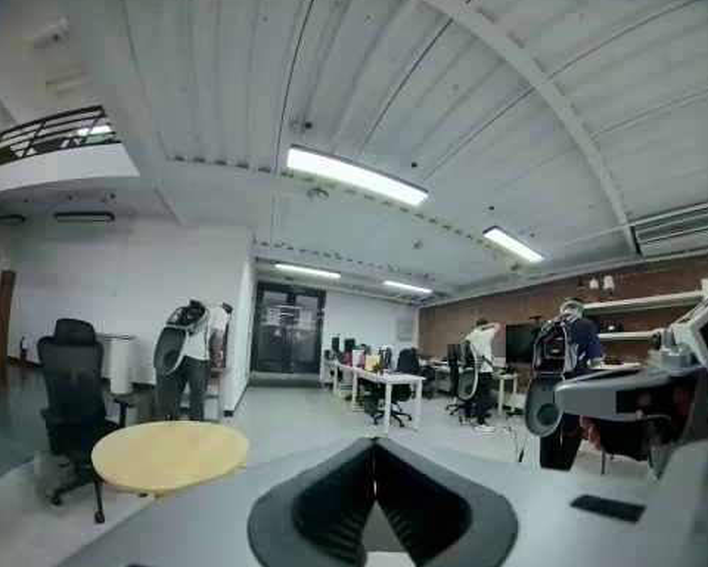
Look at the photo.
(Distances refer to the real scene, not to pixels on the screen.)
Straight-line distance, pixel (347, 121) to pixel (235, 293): 2.6 meters.
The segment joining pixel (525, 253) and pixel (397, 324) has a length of 3.5 meters.
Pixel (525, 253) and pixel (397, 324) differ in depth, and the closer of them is pixel (525, 253).
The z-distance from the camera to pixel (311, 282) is 5.2 meters.
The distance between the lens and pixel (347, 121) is 1.5 meters.
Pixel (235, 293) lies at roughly 3.1 meters from the camera.
